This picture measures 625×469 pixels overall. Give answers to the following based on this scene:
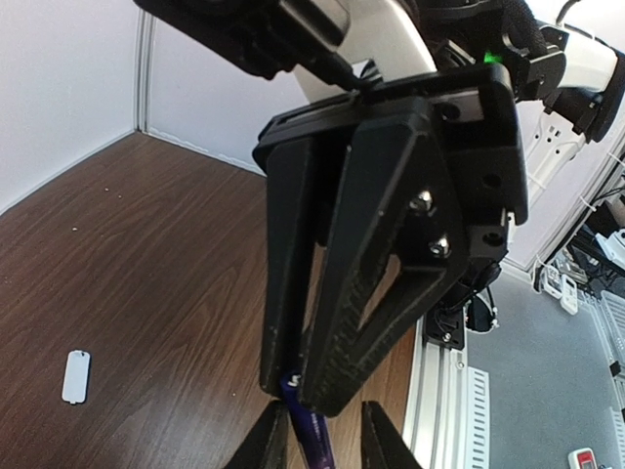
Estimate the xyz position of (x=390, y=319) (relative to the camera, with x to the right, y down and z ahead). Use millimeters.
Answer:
(21, 23, 96)

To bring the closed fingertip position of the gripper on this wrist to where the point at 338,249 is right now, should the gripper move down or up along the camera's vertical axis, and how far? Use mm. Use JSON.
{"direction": "up", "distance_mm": 52}

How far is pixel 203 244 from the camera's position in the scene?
0.472 meters

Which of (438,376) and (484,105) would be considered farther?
(438,376)

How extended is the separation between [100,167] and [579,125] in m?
0.794

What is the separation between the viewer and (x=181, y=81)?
65.9 cm

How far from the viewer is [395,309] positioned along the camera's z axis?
0.100 m

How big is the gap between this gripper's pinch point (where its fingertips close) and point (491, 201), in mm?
90

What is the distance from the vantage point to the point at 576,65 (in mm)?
201

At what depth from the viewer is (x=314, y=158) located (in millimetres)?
100

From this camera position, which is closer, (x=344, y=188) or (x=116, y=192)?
(x=344, y=188)

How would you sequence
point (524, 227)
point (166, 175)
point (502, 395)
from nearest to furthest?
1. point (502, 395)
2. point (166, 175)
3. point (524, 227)

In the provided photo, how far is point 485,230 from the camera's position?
0.346ft

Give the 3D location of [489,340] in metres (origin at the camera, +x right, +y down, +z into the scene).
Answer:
(0.275, 0.156, 0.473)

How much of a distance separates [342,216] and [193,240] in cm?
43.7

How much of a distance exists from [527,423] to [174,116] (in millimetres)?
943

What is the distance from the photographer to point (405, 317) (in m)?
0.098

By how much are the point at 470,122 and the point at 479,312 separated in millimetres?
507

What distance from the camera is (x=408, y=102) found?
8.6 centimetres

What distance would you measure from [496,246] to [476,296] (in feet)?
1.625

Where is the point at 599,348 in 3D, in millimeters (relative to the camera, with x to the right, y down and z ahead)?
(615, 229, 522)

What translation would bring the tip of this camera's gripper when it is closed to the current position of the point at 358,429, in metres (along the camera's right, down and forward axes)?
(0.042, 0.153, 0.233)

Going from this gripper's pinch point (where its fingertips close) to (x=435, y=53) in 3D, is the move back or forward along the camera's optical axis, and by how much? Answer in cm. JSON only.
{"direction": "forward", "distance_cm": 3.0}

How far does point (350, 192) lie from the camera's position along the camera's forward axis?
0.272ft

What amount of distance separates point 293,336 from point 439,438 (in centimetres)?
35.6

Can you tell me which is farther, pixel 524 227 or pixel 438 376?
pixel 524 227

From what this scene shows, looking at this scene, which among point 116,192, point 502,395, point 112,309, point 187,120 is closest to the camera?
point 112,309
